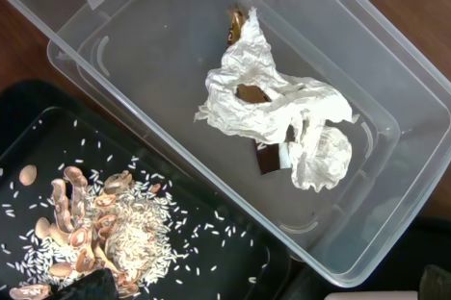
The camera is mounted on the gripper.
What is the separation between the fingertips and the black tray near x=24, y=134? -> About 28.7 cm.
